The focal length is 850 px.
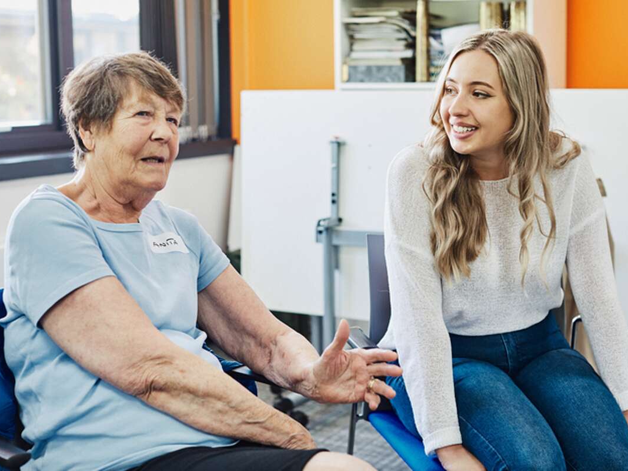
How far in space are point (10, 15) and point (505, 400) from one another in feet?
8.20

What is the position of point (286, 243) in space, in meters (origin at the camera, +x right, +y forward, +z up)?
(-0.11, 3.36, -0.03)

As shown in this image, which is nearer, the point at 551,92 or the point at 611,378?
the point at 611,378

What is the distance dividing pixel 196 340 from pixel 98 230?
0.29 m

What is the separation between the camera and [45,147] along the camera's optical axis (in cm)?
338

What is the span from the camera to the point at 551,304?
1921 millimetres

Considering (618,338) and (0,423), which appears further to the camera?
(618,338)

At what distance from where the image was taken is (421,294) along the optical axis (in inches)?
70.5

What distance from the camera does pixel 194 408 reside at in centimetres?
147

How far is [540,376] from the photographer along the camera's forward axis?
5.90ft

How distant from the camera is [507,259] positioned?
1849mm

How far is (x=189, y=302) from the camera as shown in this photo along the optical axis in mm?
1641

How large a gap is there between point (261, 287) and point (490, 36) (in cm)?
180

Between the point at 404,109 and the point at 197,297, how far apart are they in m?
1.55

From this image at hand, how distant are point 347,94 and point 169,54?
1.00 metres

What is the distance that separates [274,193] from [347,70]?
58 cm

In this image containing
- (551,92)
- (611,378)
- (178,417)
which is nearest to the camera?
(178,417)

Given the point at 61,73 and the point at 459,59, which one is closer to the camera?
the point at 459,59

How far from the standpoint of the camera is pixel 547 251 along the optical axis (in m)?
1.87

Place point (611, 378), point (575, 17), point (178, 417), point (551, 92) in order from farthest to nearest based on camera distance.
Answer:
point (575, 17)
point (551, 92)
point (611, 378)
point (178, 417)

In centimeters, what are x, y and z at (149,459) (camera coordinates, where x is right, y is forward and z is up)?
(-28, 143, -38)

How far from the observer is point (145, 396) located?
1.44 m

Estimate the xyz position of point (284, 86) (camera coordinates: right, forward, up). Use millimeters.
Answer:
(-141, 4121, 722)
